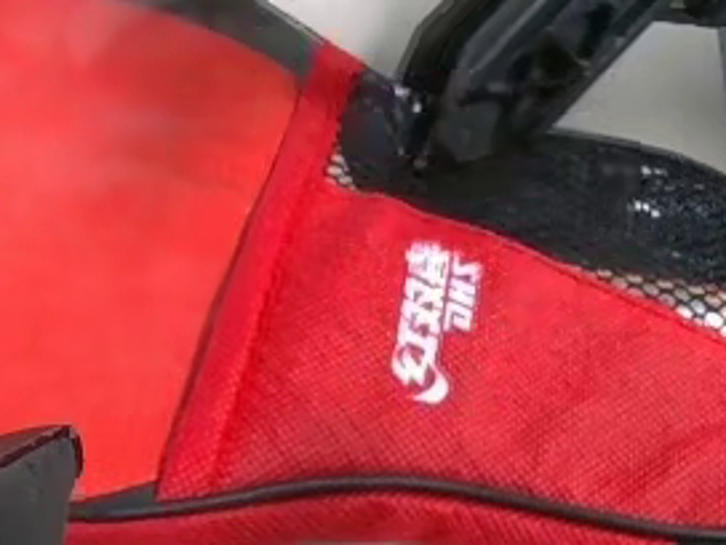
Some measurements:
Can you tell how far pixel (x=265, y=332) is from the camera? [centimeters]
19.8 centimeters
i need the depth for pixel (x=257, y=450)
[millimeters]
182 millimeters
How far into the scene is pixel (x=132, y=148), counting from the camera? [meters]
0.233 meters
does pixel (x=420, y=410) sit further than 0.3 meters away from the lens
No
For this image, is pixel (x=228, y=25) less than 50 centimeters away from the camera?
Yes
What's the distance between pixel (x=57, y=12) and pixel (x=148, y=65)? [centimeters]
2.6 centimeters
